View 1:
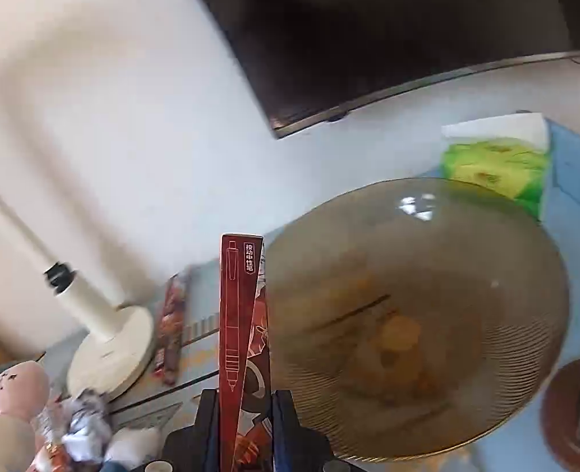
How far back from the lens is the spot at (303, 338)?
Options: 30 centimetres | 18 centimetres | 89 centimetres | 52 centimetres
30 centimetres
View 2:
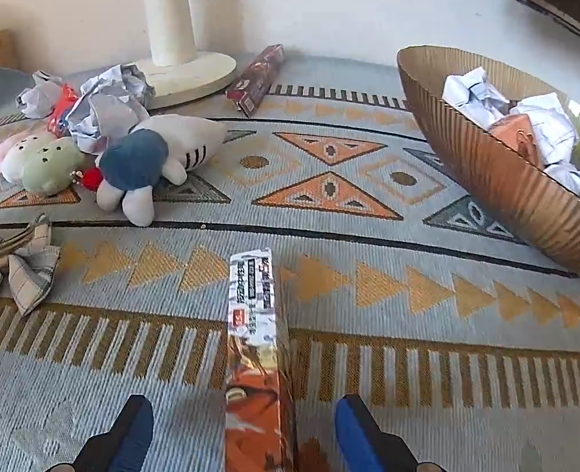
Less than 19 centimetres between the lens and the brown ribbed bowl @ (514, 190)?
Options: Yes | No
Yes
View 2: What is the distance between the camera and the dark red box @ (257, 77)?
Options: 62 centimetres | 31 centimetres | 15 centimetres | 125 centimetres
31 centimetres
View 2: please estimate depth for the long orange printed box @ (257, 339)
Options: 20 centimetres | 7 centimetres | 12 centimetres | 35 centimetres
12 centimetres
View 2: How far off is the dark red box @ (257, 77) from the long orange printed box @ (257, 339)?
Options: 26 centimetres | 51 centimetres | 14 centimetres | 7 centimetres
26 centimetres
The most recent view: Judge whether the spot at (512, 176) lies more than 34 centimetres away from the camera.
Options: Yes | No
No
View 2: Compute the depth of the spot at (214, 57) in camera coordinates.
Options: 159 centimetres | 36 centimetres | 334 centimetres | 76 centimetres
36 centimetres
